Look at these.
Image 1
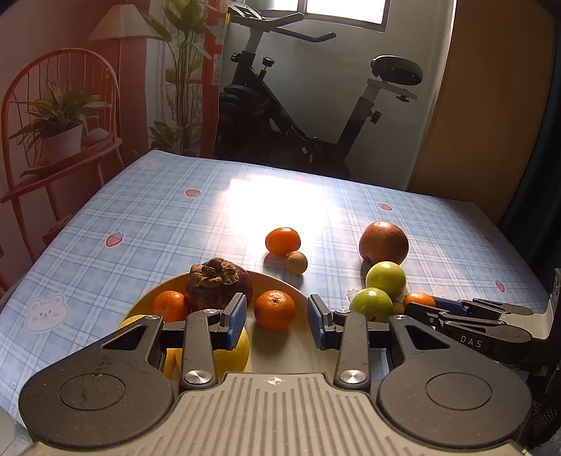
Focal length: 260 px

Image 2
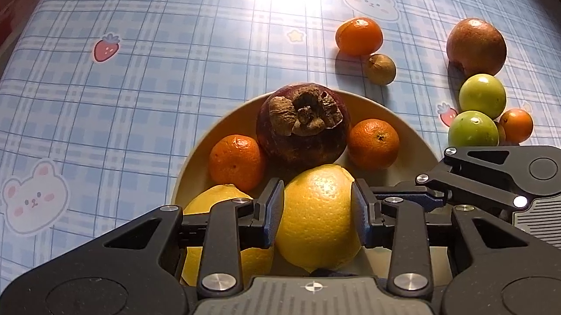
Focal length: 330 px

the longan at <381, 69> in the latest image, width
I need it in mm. 29 mm
